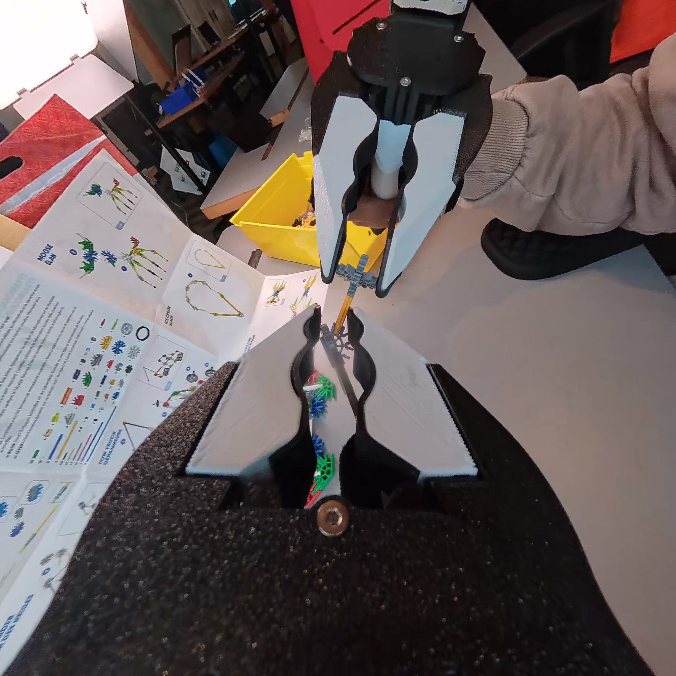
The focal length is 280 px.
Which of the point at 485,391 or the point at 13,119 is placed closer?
the point at 485,391

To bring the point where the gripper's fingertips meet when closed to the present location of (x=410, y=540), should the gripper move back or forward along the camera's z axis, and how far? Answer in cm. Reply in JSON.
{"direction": "back", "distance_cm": 10.4}

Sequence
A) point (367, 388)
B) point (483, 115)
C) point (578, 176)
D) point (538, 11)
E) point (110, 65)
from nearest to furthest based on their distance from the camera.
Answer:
point (367, 388)
point (483, 115)
point (578, 176)
point (110, 65)
point (538, 11)

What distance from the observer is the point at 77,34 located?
0.448 m

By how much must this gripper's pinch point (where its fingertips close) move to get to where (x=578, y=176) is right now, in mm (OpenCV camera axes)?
(223, -135, 111)

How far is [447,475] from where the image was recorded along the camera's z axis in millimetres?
63

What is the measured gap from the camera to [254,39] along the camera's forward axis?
3.297 metres

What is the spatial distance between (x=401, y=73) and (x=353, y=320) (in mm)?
138

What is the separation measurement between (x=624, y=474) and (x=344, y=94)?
0.336m

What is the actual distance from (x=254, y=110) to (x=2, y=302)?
1.031 m

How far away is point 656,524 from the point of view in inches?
8.10

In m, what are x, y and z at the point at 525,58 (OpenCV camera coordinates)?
(0.437, -0.651, 0.660)

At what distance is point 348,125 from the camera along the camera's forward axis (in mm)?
147

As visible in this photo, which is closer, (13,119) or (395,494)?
(395,494)

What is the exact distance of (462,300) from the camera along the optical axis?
370mm

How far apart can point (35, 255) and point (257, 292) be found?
0.296 m

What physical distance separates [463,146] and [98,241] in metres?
0.420

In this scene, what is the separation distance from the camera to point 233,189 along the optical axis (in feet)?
2.429

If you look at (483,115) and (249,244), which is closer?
(483,115)

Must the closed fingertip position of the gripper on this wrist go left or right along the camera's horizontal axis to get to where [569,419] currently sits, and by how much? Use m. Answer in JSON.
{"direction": "right", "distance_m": 0.211}

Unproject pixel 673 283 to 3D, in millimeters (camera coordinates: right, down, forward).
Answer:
(340, -55, 287)

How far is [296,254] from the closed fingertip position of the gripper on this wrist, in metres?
0.406

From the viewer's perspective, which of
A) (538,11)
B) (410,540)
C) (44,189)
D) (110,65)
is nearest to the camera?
(410,540)

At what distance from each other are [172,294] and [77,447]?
0.736 ft

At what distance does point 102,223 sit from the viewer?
0.362 metres

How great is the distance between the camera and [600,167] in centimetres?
25.8

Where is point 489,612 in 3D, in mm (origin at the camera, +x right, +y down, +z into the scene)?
(22, 40, 41)
